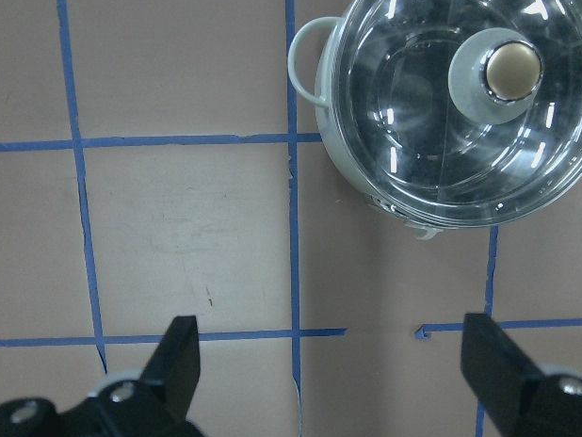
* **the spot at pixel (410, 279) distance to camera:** 53.0 cm.
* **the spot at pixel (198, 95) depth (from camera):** 48.5 cm.
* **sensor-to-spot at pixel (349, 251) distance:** 52.2 cm.
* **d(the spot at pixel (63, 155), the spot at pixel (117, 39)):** 14.1 cm.
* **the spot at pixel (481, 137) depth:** 43.0 cm.
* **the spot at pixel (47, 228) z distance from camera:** 50.9 cm.
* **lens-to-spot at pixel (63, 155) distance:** 49.4 cm.
